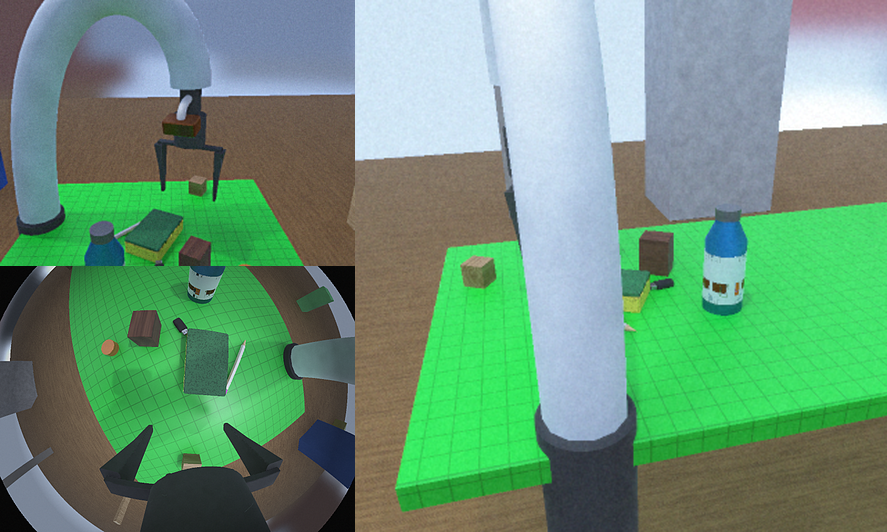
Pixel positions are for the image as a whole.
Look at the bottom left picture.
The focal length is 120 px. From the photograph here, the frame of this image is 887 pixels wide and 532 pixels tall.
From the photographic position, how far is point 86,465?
3.508ft

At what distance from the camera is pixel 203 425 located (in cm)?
21.7

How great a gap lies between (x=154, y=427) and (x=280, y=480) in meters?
2.28

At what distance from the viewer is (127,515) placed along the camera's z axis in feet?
4.12

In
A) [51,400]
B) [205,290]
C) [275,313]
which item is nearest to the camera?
[205,290]

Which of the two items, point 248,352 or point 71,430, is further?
point 71,430

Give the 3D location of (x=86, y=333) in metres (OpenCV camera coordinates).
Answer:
(-0.204, -0.148, 0.188)

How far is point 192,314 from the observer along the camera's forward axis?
18.3cm

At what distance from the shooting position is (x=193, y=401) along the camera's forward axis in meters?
0.21

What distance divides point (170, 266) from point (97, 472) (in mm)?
1818

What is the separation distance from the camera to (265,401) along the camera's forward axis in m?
0.21

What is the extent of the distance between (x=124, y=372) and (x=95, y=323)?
14.5cm

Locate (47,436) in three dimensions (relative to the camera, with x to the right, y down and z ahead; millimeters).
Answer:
(-2115, 606, 1043)

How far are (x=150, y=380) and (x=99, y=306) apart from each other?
0.23m

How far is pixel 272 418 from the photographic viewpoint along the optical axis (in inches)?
8.39

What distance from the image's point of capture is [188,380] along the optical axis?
175 mm
